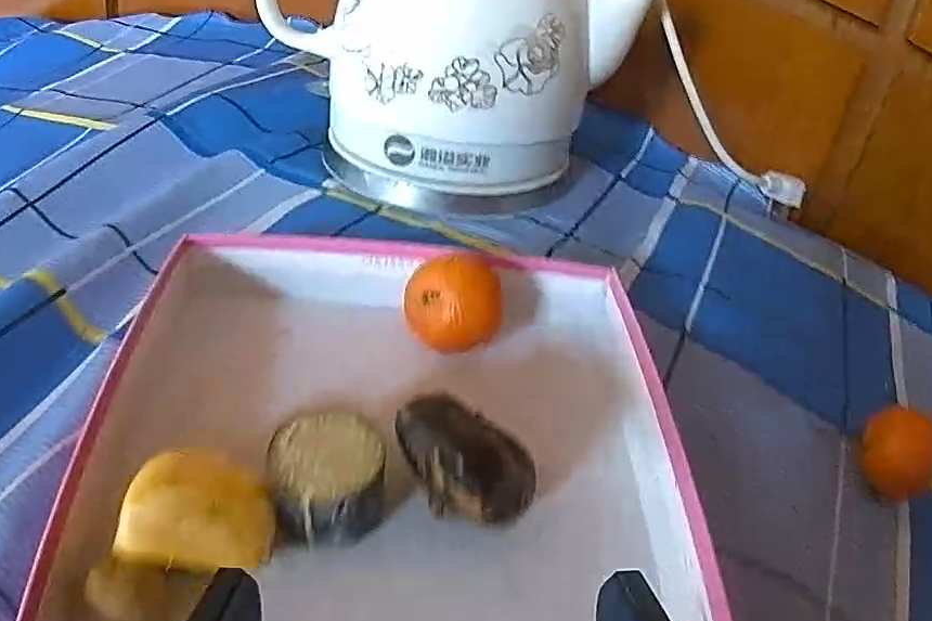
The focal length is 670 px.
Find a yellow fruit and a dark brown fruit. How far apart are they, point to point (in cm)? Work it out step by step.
Yellow fruit: pixel (194, 512), depth ≈ 17.3 cm
Dark brown fruit: pixel (467, 457), depth ≈ 18.5 cm
Difference in the image plane ≈ 7.6 cm
Depth difference = 18.5 - 17.3 = 1.2 cm
Total distance = sqrt(difference in the image plane^2 + depth difference^2) = sqrt(7.6^2 + 1.2^2) = 7.7 cm
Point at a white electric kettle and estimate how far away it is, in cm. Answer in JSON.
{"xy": [449, 51], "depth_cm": 28.9}
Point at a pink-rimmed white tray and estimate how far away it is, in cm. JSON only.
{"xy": [670, 456], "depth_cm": 20.5}
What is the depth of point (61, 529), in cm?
16.3
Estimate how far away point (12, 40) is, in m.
0.53
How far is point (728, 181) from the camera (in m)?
0.45
